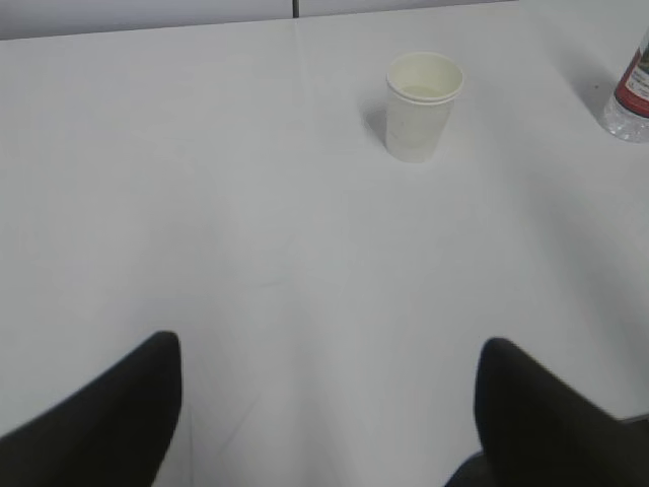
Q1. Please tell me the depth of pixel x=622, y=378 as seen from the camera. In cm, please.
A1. 36.0 cm or so.

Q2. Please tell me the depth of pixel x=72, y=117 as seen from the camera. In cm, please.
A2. 52.9 cm or so.

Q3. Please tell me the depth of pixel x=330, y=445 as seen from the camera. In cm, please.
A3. 32.6 cm or so.

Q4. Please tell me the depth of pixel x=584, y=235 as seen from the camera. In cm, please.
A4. 44.4 cm or so.

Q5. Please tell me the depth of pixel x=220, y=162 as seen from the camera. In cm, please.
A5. 49.2 cm or so.

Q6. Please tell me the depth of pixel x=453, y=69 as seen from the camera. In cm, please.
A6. 46.5 cm or so.

